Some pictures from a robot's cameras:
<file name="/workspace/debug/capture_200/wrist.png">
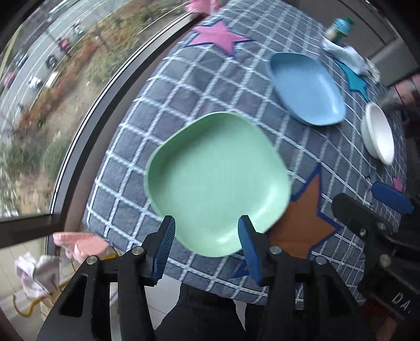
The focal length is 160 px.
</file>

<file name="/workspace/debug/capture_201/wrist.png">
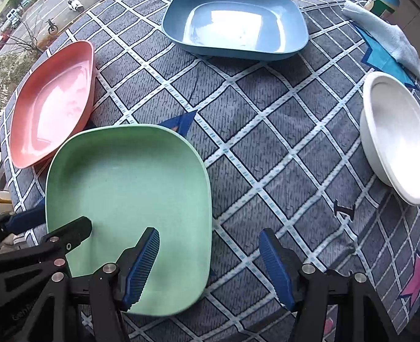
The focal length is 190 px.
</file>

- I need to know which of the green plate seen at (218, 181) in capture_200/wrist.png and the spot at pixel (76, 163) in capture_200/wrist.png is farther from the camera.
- The farther one is the spot at pixel (76, 163) in capture_200/wrist.png.
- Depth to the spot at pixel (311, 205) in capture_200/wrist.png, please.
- The spot at pixel (311, 205) in capture_200/wrist.png sits about 0.19 m away.
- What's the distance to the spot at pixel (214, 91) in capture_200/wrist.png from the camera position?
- The depth is 0.19 m.
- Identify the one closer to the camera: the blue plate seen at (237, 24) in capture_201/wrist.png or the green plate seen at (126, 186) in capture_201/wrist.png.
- It looks like the green plate is nearer.
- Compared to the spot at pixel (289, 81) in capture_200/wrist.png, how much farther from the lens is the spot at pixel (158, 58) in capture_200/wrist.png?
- About 0.41 m.
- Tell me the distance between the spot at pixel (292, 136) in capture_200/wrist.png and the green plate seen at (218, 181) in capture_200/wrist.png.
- Approximately 0.12 m.
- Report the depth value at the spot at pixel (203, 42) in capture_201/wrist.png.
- Roughly 0.15 m.
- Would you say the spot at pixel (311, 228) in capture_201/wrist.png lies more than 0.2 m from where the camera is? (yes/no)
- No.
